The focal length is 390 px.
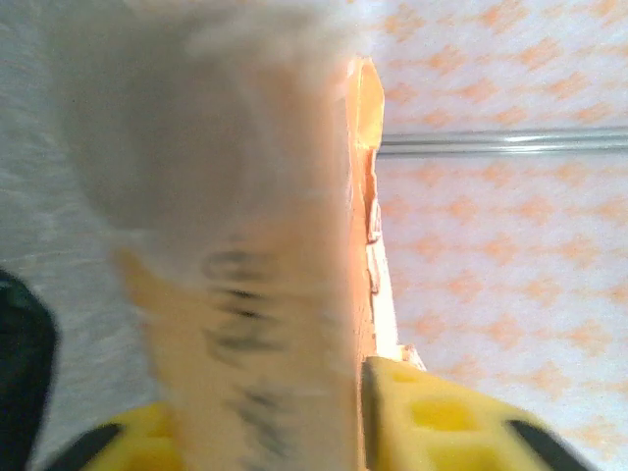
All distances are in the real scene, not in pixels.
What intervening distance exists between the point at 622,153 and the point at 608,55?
235mm

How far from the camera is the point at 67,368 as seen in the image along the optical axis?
41.9 cm

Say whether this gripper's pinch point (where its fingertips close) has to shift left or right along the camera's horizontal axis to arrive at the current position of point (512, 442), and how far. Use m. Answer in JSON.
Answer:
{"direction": "right", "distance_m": 0.029}

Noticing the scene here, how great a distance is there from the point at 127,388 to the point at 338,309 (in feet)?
1.789

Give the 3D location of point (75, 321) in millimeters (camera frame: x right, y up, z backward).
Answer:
(-262, -95, -427)

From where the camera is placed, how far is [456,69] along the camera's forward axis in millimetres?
557

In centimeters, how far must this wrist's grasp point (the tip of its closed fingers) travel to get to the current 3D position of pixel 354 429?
2.1

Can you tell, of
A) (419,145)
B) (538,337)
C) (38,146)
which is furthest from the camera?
(419,145)

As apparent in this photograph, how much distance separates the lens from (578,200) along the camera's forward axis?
0.661 m

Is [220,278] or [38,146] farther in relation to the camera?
[38,146]

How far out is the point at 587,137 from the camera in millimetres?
656

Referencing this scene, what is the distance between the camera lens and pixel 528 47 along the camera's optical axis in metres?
0.506

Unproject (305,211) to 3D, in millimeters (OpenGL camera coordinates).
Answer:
(-1, 4, -64)

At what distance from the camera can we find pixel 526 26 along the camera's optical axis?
476mm

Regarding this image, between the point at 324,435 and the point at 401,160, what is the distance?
0.724m

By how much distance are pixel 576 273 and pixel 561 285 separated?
0.031 meters

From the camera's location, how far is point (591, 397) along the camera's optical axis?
1.903 ft

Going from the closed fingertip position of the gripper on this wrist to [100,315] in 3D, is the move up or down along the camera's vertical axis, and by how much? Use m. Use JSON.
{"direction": "down", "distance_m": 0.061}

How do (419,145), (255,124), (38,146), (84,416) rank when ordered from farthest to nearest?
1. (419,145)
2. (84,416)
3. (38,146)
4. (255,124)

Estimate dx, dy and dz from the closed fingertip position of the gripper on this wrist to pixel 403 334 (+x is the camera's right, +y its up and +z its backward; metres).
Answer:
(0.161, -0.133, -0.569)

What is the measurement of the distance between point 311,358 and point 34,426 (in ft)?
0.935

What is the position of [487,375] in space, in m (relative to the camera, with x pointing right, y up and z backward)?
(0.287, -0.224, -0.619)

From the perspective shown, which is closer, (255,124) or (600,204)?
(255,124)

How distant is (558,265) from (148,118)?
0.733m

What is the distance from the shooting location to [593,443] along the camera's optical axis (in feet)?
1.849

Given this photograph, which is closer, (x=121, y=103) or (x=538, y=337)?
(x=121, y=103)

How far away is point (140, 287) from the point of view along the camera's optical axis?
0.221 feet
